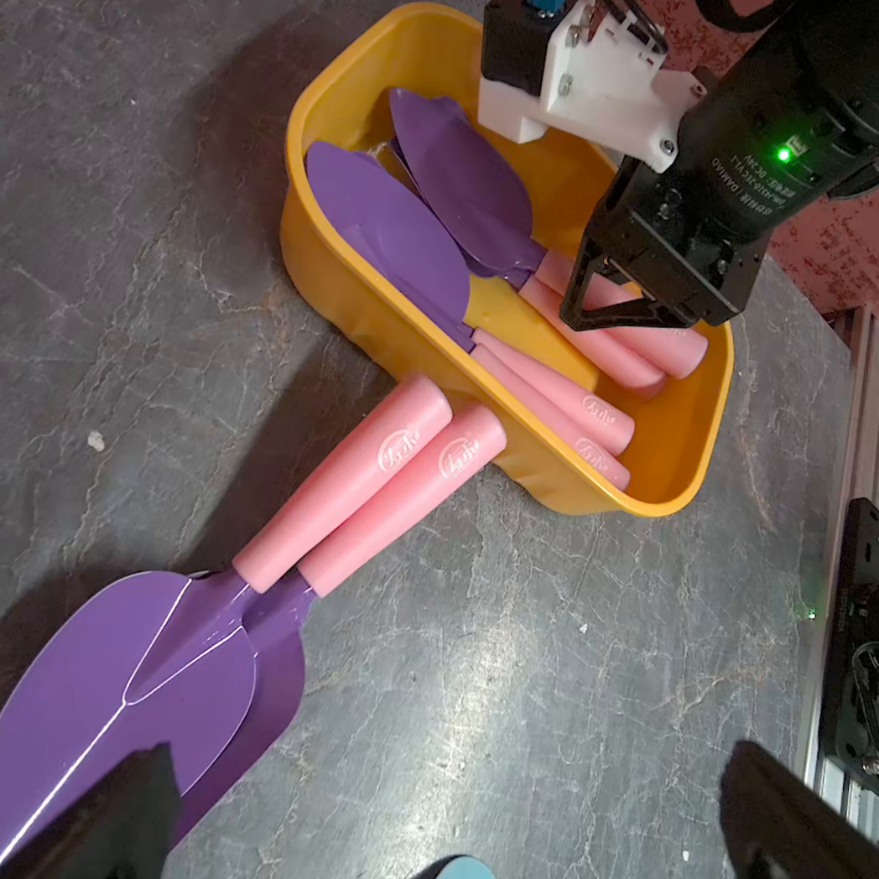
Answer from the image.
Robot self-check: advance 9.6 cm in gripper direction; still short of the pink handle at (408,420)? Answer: yes
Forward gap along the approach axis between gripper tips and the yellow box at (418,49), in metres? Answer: 0.277
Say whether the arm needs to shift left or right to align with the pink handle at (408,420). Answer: left
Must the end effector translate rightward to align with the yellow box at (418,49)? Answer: no
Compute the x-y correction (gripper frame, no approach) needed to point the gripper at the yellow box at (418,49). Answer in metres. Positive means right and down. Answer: (-0.012, -0.129)
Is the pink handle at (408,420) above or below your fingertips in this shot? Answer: above
